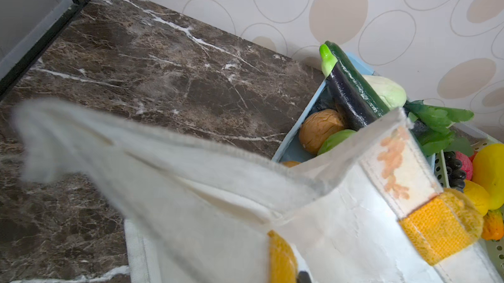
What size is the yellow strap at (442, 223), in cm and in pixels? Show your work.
True span ≈ 3.8 cm
Endpoints: (428, 202), (461, 250)
Span in the image = √((461 − 428)² + (250 − 202)²) = 58 px
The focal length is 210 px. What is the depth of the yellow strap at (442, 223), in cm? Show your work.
Distance = focal length × true span ÷ span in the image = 210 × 3.8 ÷ 58 = 13.8 cm
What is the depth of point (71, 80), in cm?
27.5
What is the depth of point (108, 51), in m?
0.310
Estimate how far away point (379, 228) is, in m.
0.140
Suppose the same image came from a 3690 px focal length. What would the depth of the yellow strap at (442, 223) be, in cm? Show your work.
Distance = focal length × true span ÷ span in the image = 3690 × 3.8 ÷ 58 = 241.8 cm
